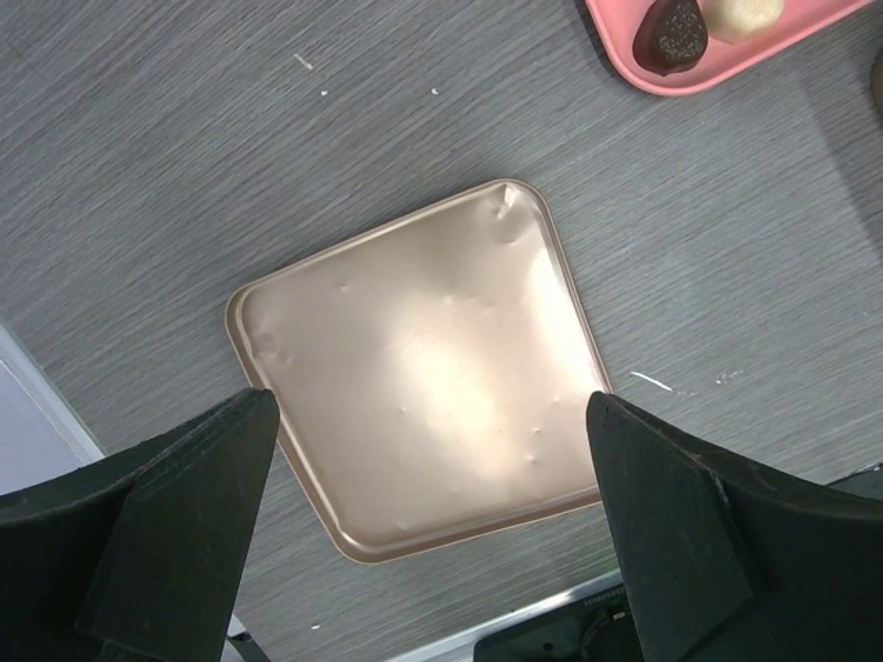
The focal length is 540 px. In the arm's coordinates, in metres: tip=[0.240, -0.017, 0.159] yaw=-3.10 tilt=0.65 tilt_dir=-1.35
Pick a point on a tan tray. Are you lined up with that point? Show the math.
Tan tray: pixel (424, 350)
Spot straight below the gripper: (470, 303)
Error right in the picture ≈ -0.025 m
Error up in the picture ≈ -0.027 m
Picture right, in the arm's axes = (cos(yaw), sin(yaw)) = (cos(-3.10), sin(-3.10)) = (-0.999, -0.042)
Picture up, in the arm's axes = (-sin(yaw), cos(yaw)) = (0.042, -0.999)
Move = error right * picture right + error up * picture up = -0.025 * (-0.999, -0.042) + (-0.027) * (0.042, -0.999) = (0.024, 0.028) m
Goal = tip + move = (0.240, -0.017) + (0.024, 0.028) = (0.264, 0.011) m
Distance to move = sqrt(0.024^2 + 0.028^2) = 0.037 m
Lined up (within 0.02 m)? 0.037 >= 0.02, so no
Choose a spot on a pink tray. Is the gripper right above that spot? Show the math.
Pink tray: pixel (617, 19)
Spot straight below the gripper: (470, 303)
Error right in the picture ≈ 0.066 m
Error up in the picture ≈ 0.133 m
Picture right, in the arm's axes = (cos(yaw), sin(yaw)) = (cos(-3.10), sin(-3.10)) = (-0.999, -0.042)
Picture up, in the arm's axes = (-sin(yaw), cos(yaw)) = (0.042, -0.999)
Move = error right * picture right + error up * picture up = 0.066 * (-0.999, -0.042) + 0.133 * (0.042, -0.999) = (-0.060, -0.136) m
Goal = tip + move = (0.240, -0.017) + (-0.060, -0.136) = (0.180, -0.153) m
Distance to move = sqrt((-0.060)^2 + (-0.136)^2) = 0.149 m
Lined up (within 0.02 m)? 0.149 >= 0.02, so no
